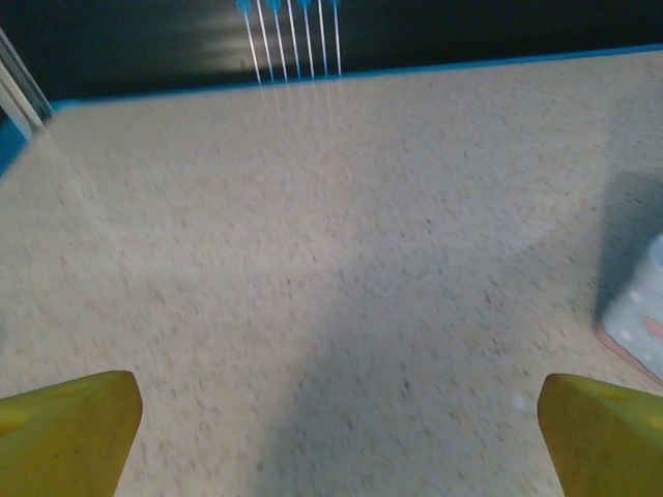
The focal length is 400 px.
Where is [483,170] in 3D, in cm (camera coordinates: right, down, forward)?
(14.0, -7.2, 37.0)

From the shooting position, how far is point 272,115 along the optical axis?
468mm

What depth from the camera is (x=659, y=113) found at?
0.408m

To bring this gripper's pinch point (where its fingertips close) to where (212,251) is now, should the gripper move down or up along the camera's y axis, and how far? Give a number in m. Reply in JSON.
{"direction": "up", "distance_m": 0.032}

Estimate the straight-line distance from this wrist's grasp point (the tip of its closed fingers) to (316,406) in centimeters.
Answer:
15.6

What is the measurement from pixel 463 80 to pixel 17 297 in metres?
0.506

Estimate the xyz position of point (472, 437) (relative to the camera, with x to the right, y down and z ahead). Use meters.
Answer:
(0.077, 0.103, 0.218)

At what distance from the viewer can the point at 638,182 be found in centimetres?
34.2

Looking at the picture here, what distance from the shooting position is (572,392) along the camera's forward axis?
81 mm

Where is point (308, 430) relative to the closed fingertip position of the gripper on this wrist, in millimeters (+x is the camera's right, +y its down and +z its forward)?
(-14, 69, 135)

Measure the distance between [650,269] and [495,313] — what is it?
0.092 metres

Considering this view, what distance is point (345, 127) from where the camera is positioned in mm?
437

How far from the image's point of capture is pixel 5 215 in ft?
1.260

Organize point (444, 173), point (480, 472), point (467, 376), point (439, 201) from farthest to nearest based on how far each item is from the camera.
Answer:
1. point (444, 173)
2. point (439, 201)
3. point (467, 376)
4. point (480, 472)

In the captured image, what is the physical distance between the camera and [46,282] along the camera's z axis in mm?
321

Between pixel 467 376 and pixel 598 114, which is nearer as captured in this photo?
pixel 467 376

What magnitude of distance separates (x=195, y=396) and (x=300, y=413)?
2.66 inches

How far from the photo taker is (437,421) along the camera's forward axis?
22.5 cm

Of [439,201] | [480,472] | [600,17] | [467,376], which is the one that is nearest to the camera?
[480,472]

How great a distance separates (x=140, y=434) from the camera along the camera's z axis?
0.767ft

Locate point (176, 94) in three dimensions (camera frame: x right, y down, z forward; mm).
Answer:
(-207, -205, 535)

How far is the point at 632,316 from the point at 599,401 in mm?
187

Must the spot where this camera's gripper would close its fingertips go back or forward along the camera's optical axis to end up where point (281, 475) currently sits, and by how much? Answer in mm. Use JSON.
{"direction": "forward", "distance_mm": 120}

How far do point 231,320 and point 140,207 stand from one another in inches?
6.58

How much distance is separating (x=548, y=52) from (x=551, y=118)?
0.196m

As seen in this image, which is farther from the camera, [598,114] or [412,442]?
[598,114]

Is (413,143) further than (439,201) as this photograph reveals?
Yes
